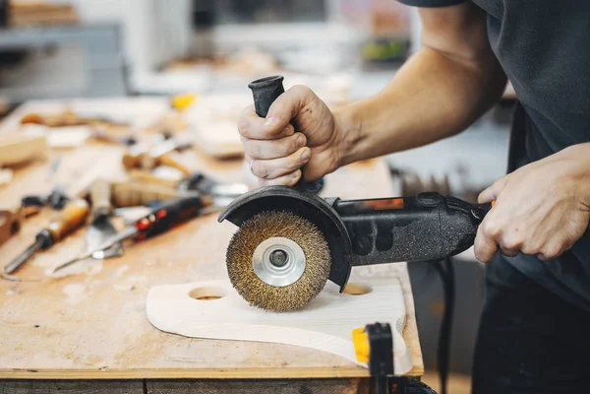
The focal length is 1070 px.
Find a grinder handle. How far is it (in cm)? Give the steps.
Position in the image: (409, 227)
Opposite edges: (348, 230), (480, 223)
Apparent size = √((480 − 348)² + (230 − 223)²) = 132 px
True size ≈ 14.0 cm
Distance = focal length × true size / apparent size = 1070 × 14.0 / 132 = 113.5 cm
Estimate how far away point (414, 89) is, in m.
1.325
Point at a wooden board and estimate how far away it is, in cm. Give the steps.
Position in the image: (281, 327)
Opposite edges: (146, 307), (403, 325)
Apparent size = √((403 − 146)² + (325 − 307)²) = 258 px
True size ≈ 27.1 cm
Distance = focal length × true size / apparent size = 1070 × 27.1 / 258 = 112.4 cm
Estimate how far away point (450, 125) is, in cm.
135.0
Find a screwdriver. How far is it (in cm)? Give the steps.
Position in the image: (151, 223)
Opposite edges: (53, 272), (208, 197)
Apparent size = √((208 − 53)² + (272 − 197)²) = 172 px
True size ≈ 22.4 cm
Distance = focal length × true size / apparent size = 1070 × 22.4 / 172 = 139.3 cm
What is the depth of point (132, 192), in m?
1.505
